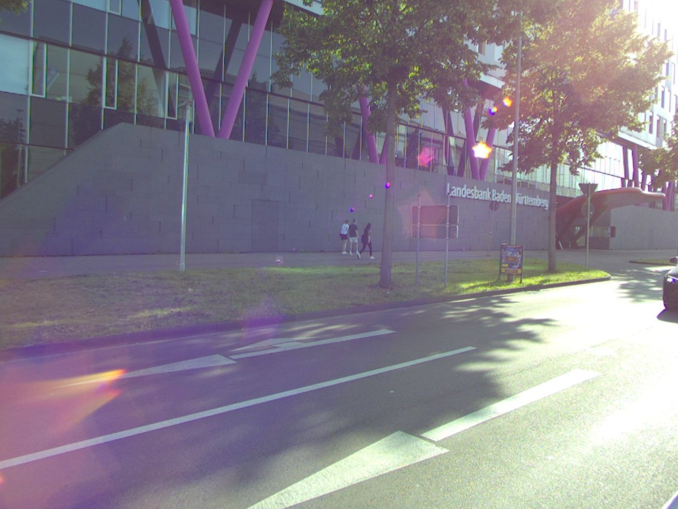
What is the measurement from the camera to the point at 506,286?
548 inches

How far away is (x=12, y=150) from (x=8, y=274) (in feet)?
38.7

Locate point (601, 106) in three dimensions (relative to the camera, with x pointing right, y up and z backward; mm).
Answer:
(8549, 4657, -16538)

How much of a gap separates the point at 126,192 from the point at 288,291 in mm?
10716

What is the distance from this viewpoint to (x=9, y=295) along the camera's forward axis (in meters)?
9.25

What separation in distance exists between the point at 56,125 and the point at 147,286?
38.6 feet

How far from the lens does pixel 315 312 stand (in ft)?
29.5

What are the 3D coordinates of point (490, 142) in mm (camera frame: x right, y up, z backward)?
(11072, 7909, -36783)

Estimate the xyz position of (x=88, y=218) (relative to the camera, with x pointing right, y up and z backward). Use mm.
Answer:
(-9228, 1255, -17713)

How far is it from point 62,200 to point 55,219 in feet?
2.32

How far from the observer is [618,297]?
12440mm

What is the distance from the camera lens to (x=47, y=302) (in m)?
8.67

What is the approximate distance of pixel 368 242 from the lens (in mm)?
22779

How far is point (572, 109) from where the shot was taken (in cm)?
1750

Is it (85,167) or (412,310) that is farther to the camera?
(85,167)

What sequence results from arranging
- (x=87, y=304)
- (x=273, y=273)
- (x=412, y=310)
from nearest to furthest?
1. (x=87, y=304)
2. (x=412, y=310)
3. (x=273, y=273)

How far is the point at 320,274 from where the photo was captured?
15.3m

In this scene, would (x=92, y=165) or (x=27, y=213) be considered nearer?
(x=27, y=213)

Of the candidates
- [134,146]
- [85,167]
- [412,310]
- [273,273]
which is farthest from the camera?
[134,146]

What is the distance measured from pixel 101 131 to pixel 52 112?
1871 millimetres

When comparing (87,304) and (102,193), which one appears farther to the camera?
(102,193)

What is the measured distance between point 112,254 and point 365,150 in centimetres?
1668

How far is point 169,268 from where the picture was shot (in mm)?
14875
